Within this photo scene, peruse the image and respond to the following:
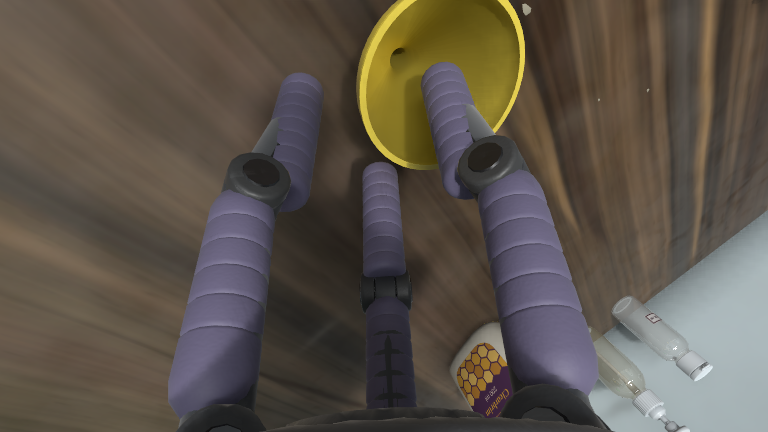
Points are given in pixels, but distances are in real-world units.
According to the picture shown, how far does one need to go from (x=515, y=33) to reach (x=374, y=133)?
5.3cm

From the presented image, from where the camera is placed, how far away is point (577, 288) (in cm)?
36.1

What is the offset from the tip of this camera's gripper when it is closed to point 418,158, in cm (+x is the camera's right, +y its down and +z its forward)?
(1.5, 0.5, 0.9)

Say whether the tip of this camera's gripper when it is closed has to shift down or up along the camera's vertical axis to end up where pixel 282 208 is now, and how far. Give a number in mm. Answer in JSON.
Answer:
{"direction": "down", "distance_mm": 23}

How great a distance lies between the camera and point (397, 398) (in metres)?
0.100

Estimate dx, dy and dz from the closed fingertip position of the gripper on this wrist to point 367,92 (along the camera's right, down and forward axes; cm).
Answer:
(-0.3, -1.4, -0.5)

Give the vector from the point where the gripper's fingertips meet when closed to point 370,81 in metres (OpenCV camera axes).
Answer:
(-0.002, -0.018, -0.003)

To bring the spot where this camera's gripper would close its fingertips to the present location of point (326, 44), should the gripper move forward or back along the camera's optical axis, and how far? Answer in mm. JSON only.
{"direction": "forward", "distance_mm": 30}

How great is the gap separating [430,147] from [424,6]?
0.045 metres

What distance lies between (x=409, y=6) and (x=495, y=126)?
49 mm

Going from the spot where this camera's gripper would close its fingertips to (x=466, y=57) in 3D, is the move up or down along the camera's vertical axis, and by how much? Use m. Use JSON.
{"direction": "up", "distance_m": 0.031}

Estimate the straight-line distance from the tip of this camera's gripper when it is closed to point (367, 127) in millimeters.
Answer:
12

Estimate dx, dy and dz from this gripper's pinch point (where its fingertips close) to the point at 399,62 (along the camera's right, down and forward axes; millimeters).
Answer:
(9, -36, 25)

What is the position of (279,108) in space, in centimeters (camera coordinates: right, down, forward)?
(-2.9, -3.0, 10.9)

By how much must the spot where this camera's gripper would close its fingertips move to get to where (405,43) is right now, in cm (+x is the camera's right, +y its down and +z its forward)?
(1.0, -3.8, 1.2)

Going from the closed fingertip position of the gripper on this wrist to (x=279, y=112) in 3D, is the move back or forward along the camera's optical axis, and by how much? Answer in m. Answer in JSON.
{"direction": "back", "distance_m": 0.021}

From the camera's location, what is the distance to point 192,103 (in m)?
0.150

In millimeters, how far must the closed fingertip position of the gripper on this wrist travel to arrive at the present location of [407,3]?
41

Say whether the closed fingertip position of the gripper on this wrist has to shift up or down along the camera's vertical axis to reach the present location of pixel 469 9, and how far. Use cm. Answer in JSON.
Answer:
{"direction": "up", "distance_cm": 3.9}

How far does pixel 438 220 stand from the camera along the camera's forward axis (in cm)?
23.9
